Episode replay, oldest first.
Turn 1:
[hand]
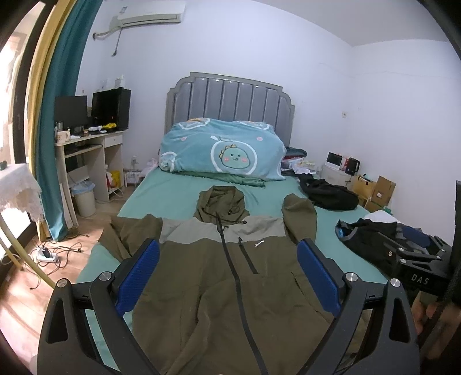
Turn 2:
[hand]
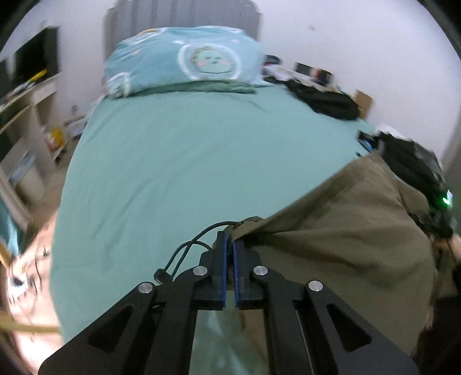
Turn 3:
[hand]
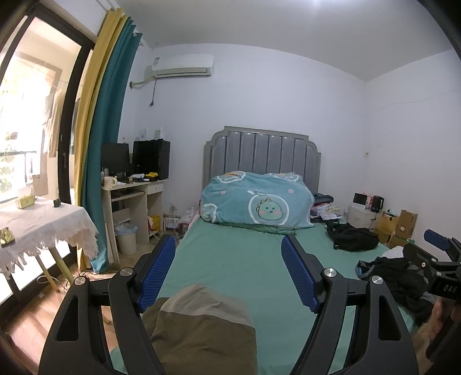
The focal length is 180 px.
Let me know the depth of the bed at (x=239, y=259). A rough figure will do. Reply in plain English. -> It's roughly 3 ft from the lens.
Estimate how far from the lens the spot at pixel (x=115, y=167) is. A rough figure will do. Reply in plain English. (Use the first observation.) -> About 5 ft.
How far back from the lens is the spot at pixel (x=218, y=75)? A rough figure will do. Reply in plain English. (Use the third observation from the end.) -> It's about 5 ft away.
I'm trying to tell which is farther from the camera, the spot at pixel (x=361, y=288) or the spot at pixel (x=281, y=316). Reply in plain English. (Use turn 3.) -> The spot at pixel (x=281, y=316) is the farther one.
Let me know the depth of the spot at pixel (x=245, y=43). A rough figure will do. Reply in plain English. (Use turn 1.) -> Somewhere near 5 ft.
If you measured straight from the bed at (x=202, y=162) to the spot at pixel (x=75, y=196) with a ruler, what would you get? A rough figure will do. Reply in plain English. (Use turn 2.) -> 1 ft
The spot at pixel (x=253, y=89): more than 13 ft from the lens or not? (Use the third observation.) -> No.
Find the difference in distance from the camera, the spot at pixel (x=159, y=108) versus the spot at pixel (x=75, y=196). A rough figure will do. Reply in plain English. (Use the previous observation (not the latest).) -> Roughly 1 ft farther from the camera.
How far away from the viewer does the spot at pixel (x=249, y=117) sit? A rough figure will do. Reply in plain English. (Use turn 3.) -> Close to 6 ft.
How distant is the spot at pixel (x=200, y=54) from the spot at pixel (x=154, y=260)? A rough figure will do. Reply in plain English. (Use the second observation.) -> It's about 3 ft.
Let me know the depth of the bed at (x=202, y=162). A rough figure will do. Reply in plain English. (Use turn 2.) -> That's 1 ft.
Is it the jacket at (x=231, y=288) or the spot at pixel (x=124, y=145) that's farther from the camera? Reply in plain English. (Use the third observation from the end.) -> The spot at pixel (x=124, y=145) is the more distant one.
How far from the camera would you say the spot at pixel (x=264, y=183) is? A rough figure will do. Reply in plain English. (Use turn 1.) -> That's 4 ft.
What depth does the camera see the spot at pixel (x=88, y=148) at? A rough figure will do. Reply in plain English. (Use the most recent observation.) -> Around 3 ft.
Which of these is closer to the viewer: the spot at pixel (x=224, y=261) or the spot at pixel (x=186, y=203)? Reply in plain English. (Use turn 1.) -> The spot at pixel (x=224, y=261) is nearer.
